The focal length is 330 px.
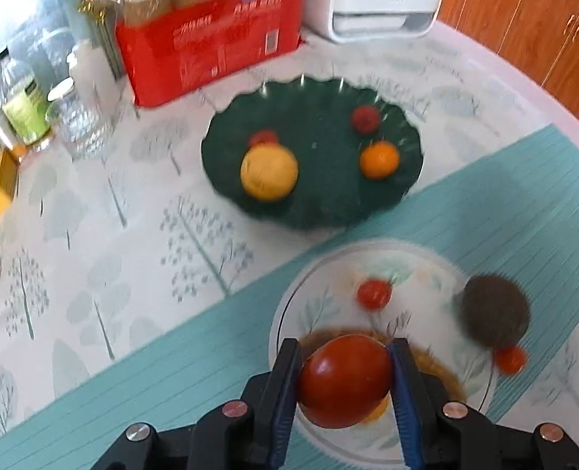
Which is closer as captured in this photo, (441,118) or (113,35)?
(441,118)

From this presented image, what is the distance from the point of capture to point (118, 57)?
1.572 feet

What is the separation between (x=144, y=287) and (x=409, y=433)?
0.902 ft

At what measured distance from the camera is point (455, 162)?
1.162 feet

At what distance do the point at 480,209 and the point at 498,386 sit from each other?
19.4 centimetres

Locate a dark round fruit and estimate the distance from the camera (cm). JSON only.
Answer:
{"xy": [494, 313], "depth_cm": 20.5}

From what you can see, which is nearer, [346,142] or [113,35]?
[346,142]

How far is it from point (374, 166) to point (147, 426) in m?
0.293

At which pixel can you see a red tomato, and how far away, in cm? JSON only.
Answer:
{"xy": [345, 384], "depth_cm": 9.3}

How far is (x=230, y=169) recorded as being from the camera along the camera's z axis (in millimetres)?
331

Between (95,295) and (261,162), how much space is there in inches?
8.30

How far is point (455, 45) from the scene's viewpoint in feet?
1.769

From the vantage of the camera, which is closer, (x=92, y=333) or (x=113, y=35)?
(x=92, y=333)

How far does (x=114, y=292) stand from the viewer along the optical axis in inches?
11.25

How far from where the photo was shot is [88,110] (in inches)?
14.48

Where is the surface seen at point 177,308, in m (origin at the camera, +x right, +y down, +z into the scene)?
(-0.102, 0.063, 0.275)

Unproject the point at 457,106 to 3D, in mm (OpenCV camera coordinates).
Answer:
(244, -201, 416)

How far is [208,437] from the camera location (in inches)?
2.59

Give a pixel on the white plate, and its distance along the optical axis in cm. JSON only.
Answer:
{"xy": [331, 272], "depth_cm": 28.6}

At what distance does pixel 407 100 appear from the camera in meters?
0.419
